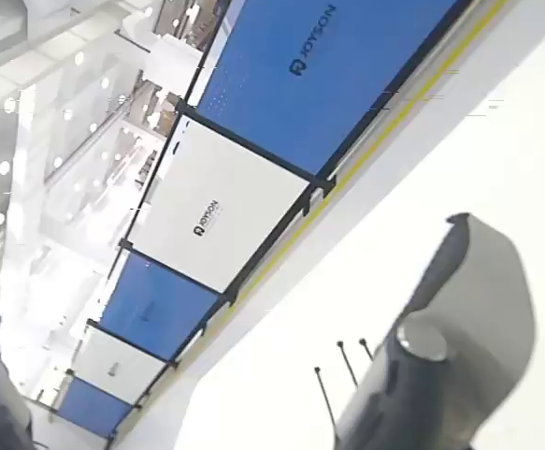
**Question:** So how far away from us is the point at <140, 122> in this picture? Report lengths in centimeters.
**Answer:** Depth: 476 centimeters.

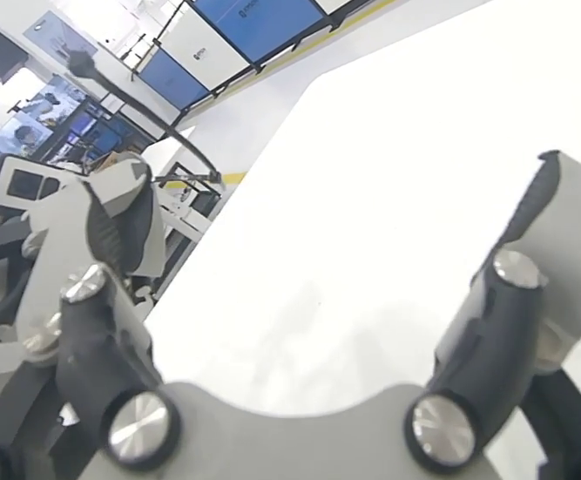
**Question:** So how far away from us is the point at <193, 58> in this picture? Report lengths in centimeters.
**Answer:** Depth: 436 centimeters.

